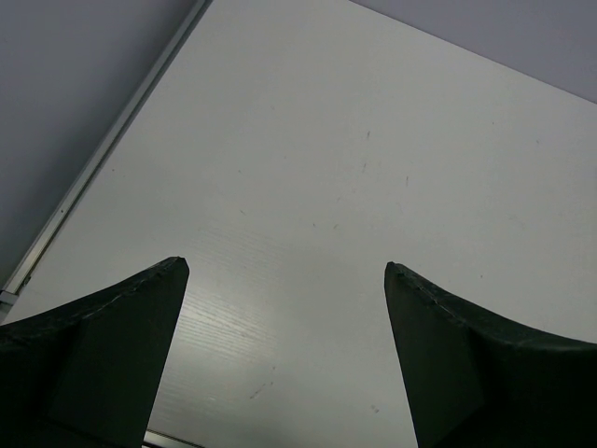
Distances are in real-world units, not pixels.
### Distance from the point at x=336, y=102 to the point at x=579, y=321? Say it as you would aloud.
Four hundred forty-six millimetres.

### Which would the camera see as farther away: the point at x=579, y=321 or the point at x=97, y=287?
The point at x=579, y=321.

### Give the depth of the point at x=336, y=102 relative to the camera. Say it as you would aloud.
Five hundred forty-two millimetres.

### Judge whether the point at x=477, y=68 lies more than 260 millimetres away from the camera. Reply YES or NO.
YES.

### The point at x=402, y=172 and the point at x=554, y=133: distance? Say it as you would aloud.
Three hundred six millimetres.

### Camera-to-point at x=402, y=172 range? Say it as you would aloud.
Five hundred fifteen millimetres.

